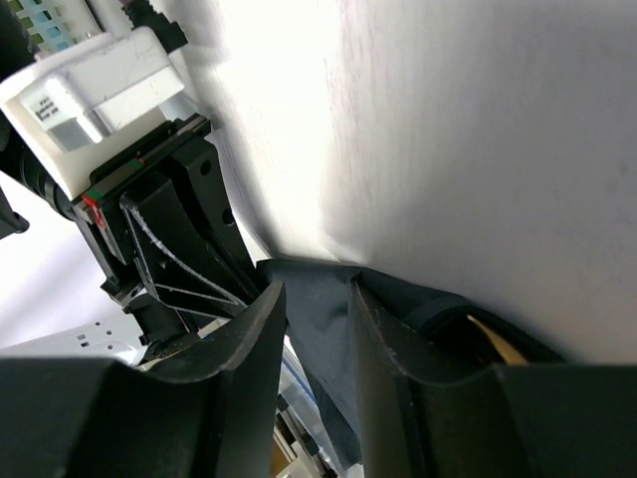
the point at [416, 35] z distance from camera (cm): 7.0
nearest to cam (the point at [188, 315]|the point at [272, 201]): point at [272, 201]
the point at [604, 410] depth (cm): 3.1
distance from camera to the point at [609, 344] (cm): 7.1
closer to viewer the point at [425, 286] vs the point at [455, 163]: point at [455, 163]
